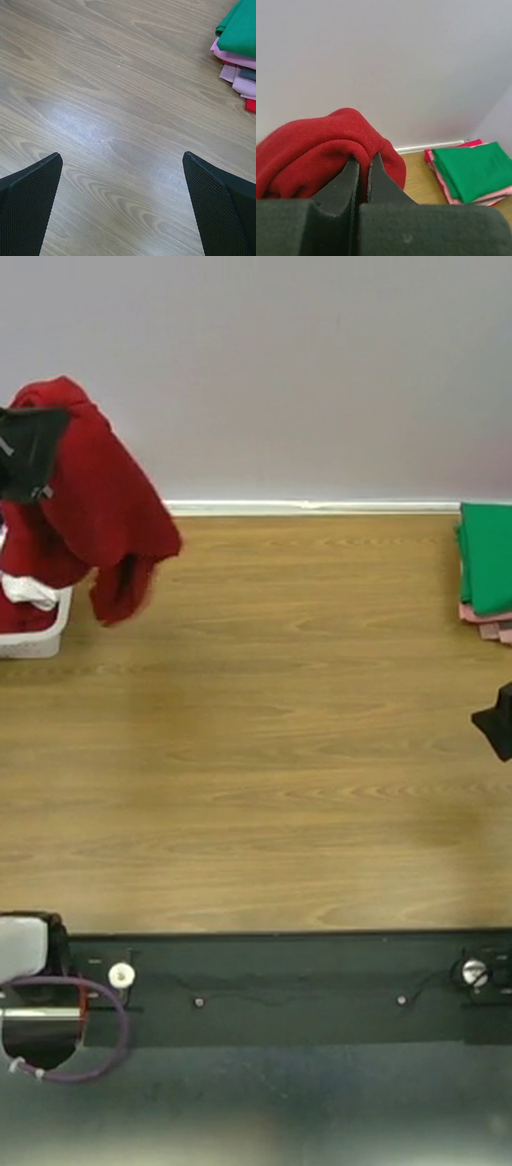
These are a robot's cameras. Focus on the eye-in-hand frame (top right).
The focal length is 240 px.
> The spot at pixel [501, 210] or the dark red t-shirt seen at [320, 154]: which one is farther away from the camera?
spot at pixel [501, 210]
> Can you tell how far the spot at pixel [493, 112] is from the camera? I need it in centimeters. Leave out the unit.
100.0
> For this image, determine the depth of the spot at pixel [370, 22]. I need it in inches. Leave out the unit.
20.3
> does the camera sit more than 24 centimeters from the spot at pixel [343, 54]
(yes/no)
Yes
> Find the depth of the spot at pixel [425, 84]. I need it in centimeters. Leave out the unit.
72.6
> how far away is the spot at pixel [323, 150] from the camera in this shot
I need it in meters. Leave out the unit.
0.126
